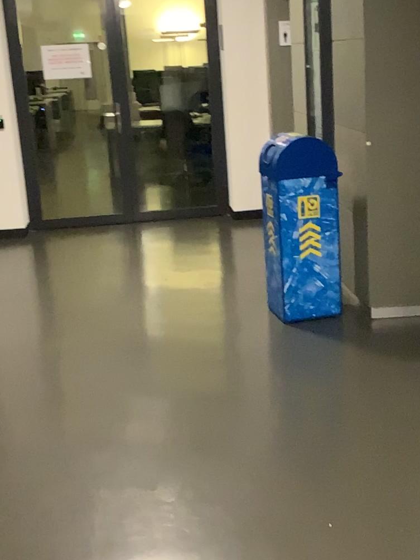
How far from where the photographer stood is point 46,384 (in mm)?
4425

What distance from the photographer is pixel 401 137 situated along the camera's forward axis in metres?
4.90

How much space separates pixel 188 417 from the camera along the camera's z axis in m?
3.91

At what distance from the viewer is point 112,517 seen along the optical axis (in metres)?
3.11

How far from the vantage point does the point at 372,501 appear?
10.1ft

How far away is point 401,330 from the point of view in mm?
4913

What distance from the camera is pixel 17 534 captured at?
120 inches

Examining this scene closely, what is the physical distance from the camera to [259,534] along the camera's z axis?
2935 mm
